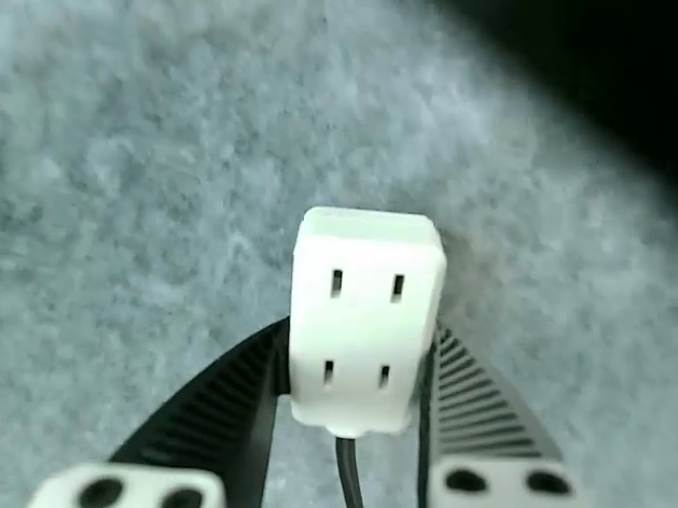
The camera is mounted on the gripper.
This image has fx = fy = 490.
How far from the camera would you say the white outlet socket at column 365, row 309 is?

The depth at the white outlet socket at column 365, row 309 is 104 mm.

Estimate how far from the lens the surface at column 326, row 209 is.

From where the picture was taken, the surface at column 326, row 209 is about 108 mm away.

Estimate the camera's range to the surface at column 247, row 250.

Relative to the camera, the surface at column 247, row 250 sits at a depth of 118 mm.

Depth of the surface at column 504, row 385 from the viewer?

The distance from the camera to the surface at column 504, row 385 is 98 mm.

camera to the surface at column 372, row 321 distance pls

The depth at the surface at column 372, row 321 is 105 mm.

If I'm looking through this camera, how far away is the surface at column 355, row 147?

In camera coordinates, the surface at column 355, row 147 has a depth of 106 mm.

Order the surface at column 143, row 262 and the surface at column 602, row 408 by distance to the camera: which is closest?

Of the surface at column 143, row 262 and the surface at column 602, row 408, nearest the camera position is the surface at column 143, row 262.

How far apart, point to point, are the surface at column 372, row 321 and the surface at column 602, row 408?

A string stretched from the surface at column 372, row 321 to the surface at column 602, row 408 would measure 87 mm.

